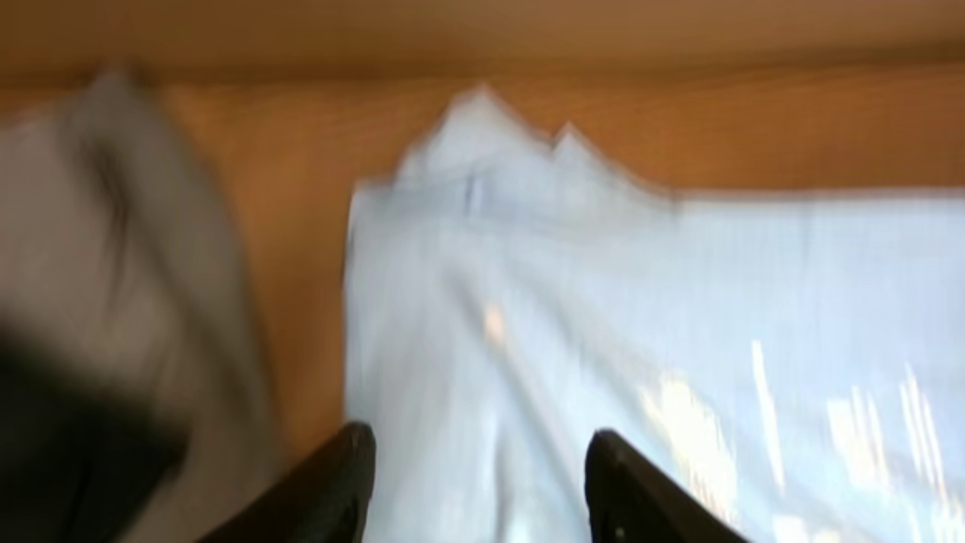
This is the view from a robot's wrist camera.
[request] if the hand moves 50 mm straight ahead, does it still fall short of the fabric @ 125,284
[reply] yes
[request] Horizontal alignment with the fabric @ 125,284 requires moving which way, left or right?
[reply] Left!
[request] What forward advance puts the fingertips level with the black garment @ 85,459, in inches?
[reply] 2.6 in along the approach axis.
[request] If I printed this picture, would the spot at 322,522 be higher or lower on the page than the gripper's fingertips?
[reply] The spot at 322,522 is lower in the picture.
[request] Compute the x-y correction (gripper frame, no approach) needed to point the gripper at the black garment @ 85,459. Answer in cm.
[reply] It's 15.3 cm to the left and 7.5 cm down.
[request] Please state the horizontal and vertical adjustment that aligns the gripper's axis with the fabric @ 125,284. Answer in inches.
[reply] To center the fabric @ 125,284 on the tool axis, the gripper moves 6.3 in to the left and 1.1 in down.
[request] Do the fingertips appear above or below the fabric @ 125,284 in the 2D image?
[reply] In the 2D image, the fingertips are below the fabric @ 125,284.
